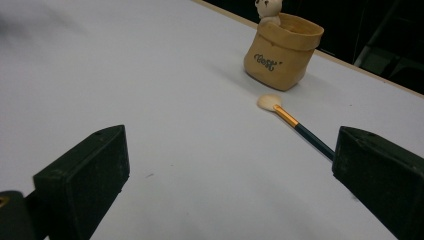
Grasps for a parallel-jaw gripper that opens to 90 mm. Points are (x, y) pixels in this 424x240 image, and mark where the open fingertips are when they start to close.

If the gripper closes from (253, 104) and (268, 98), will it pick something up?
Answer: No

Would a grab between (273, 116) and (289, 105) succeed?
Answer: No

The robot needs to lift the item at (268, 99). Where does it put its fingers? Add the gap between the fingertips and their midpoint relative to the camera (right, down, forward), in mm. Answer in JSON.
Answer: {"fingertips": [[282, 134], [305, 120]], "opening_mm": 45, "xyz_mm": [90, 8, 234]}

